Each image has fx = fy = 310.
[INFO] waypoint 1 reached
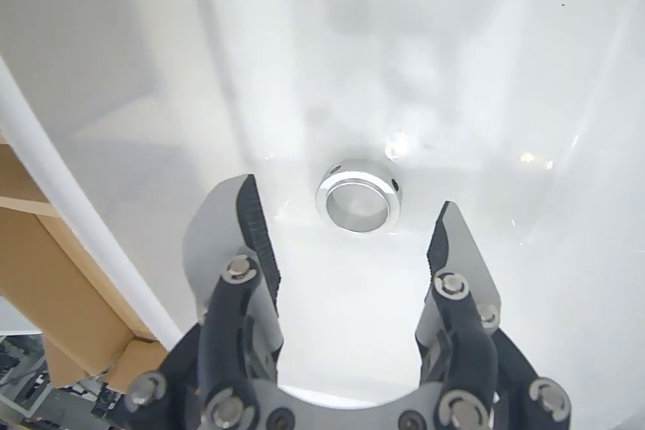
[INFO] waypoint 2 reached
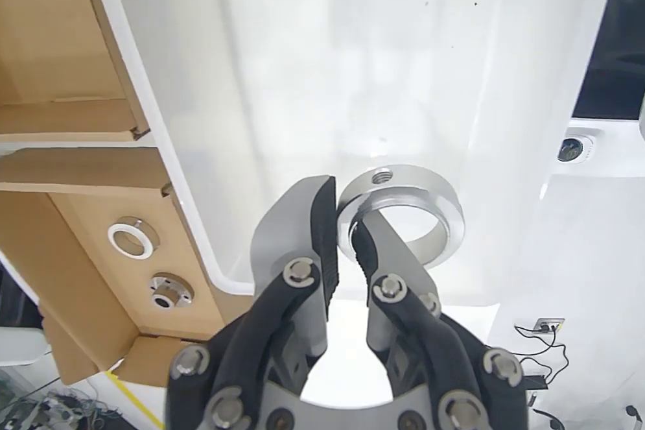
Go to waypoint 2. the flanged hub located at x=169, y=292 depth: 36.5 cm
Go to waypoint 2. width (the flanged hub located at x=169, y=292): 4.5 cm
